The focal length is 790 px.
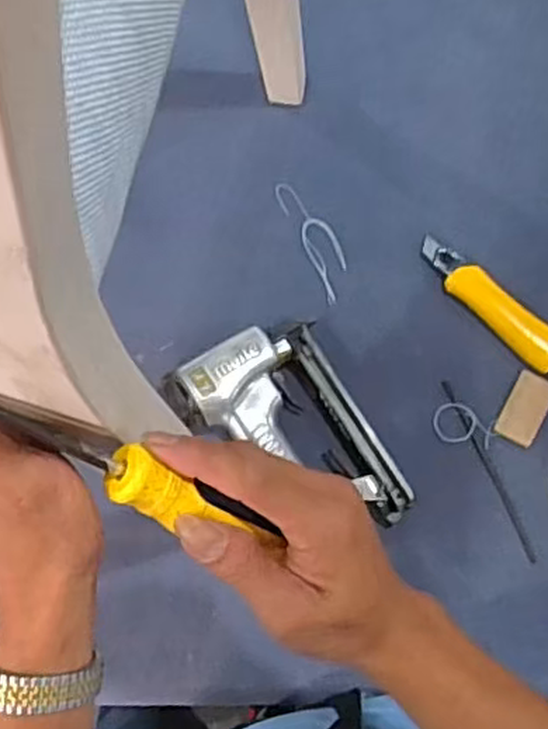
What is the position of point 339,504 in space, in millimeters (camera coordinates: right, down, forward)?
(28, 61, 338)

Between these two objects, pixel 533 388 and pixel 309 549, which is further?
pixel 533 388

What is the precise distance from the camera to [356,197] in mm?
751

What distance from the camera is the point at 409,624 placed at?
14.25 inches

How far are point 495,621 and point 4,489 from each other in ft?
1.58

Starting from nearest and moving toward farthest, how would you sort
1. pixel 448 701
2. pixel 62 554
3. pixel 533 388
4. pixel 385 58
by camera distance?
pixel 62 554
pixel 448 701
pixel 533 388
pixel 385 58

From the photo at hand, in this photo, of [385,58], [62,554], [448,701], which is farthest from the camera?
[385,58]

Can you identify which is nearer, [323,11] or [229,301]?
[229,301]

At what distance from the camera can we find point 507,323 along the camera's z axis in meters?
0.71

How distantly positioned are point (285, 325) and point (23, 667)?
0.41m

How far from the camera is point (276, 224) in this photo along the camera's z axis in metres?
0.74

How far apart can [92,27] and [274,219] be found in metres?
0.49

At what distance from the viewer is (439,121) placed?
2.591 feet

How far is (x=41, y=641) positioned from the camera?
0.31m

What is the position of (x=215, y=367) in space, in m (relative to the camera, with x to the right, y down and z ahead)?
(-0.048, 0.003, 0.654)

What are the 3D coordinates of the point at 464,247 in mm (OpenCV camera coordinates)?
(175, -105, 752)

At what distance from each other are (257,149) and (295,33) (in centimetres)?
10.8

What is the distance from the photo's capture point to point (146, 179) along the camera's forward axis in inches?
28.48

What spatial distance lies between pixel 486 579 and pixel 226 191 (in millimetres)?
411

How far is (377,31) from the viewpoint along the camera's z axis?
0.82 m

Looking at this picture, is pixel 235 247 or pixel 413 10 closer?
pixel 235 247

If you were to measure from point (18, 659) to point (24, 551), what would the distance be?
50 millimetres

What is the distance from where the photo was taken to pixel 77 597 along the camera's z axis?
32.4 cm
